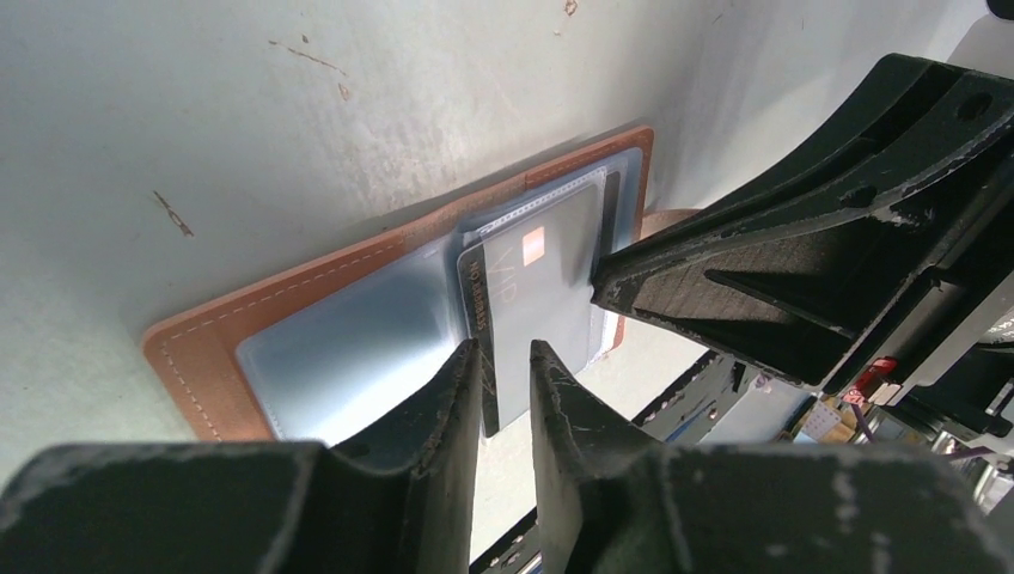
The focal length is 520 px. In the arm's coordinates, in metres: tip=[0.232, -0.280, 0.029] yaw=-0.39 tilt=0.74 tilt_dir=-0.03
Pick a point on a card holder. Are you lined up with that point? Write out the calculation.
Card holder: pixel (191, 343)
Spot straight below the gripper: (471, 323)
Offset right in the image ~ -0.070 m
Offset up in the image ~ 0.030 m (measured in the arm's xy plane; from this camera angle, the point appears below the landing spot)
Image right, in the arm's axes = (cos(yaw), sin(yaw)) = (cos(-0.39), sin(-0.39)) = (0.925, -0.380)
Image up, in the arm's axes = (-sin(yaw), cos(yaw)) = (0.380, 0.925)
Move = offset right * image right + offset up * image up = -0.070 * (0.925, -0.380) + 0.030 * (0.380, 0.925) = (-0.053, 0.054) m
Target = tip + move = (0.232, -0.280) + (-0.053, 0.054) = (0.179, -0.226) m
Distance to move = sqrt((-0.053)**2 + 0.054**2) = 0.076 m
Lined up (within 0.02 m)? 0.076 >= 0.02, so no
